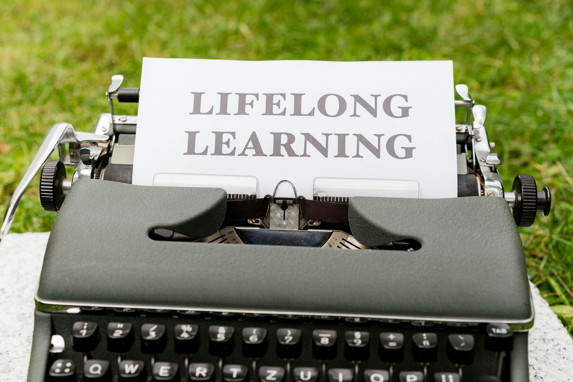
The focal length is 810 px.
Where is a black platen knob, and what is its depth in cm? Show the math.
Position in the image: (52, 185)
Opposite edges: (50, 211), (54, 160)
Size in pixels = √((54 − 50)² + (211 − 160)²) = 51 px
Physical size ≈ 3.4 cm
Distance from the camera = focal length × physical size ÷ size in pixels = 810 × 3.4 ÷ 51 = 54.0 cm
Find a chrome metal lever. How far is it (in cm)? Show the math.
Position in the image: (110, 96)
Opposite edges: (111, 131), (115, 74)
Size in pixels = √((115 − 111)² + (131 − 74)²) = 57 px
Physical size ≈ 4.2 cm
Distance from the camera = focal length × physical size ÷ size in pixels = 810 × 4.2 ÷ 57 = 59.7 cm
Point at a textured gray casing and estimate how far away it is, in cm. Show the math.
Position in the image: (285, 272)
Opposite edges: (48, 248), (522, 269)
Size in pixels = √((522 − 48)² + (269 − 248)²) = 474 px
Physical size ≈ 28.0 cm
Distance from the camera = focal length × physical size ÷ size in pixels = 810 × 28.0 ÷ 474 = 47.8 cm
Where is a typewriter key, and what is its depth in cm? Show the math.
Position in the image: (254, 342)
Opposite edges: (253, 357), (255, 327)
Size in pixels = √((255 − 253)² + (357 − 327)²) = 30 px
Physical size ≈ 1.7 cm
Distance from the camera = focal length × physical size ÷ size in pixels = 810 × 1.7 ÷ 30 = 45.9 cm
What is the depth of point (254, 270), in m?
0.475
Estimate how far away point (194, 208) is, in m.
0.504
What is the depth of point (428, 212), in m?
0.499
